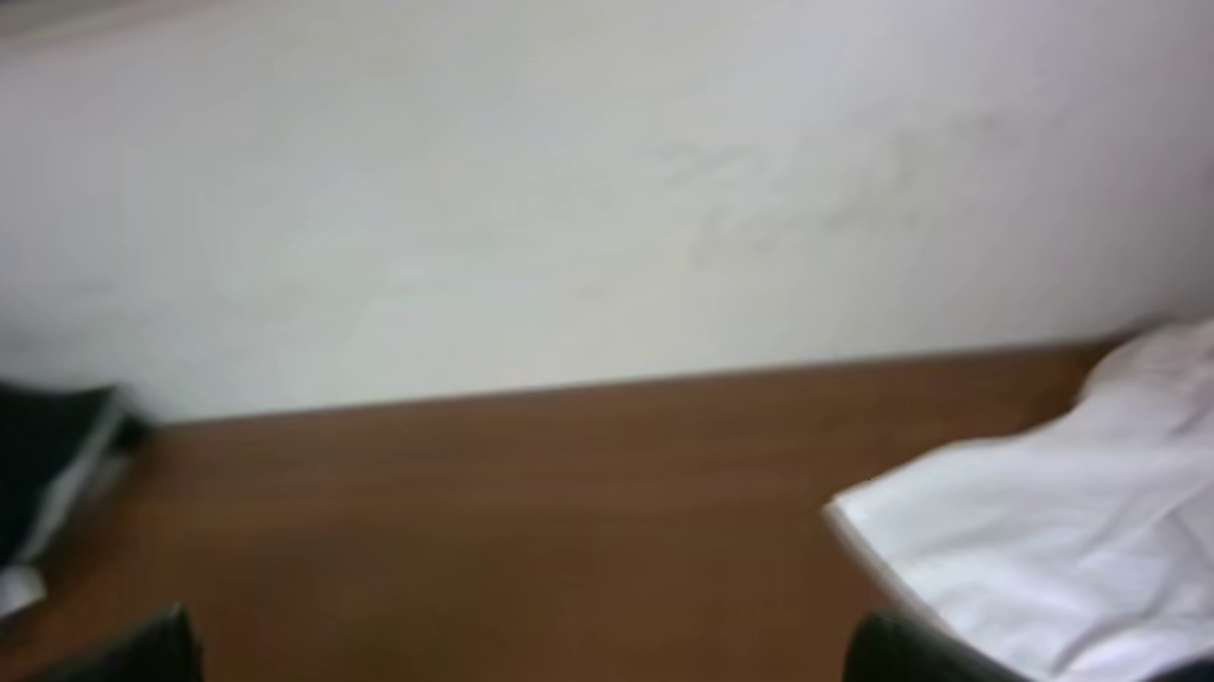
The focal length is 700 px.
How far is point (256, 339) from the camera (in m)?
0.659
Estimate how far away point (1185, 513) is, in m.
0.407
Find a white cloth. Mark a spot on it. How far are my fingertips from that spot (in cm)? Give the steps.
Where the fingertips would meet: at (520, 639), depth ≈ 9.5 cm
White cloth: at (1034, 535), depth ≈ 41.9 cm
Ahead = object depth − fingertip depth = 41.9 − 9.5 = 32.4 cm
Right of the fingertips ≈ 31.2 cm
Down from the fingertips ≈ 5.7 cm
Straight-line distance = √(ahead² + right² + down²) = √(32.4² + 31.2² + 5.7²) = 45.3 cm
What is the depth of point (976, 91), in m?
0.438
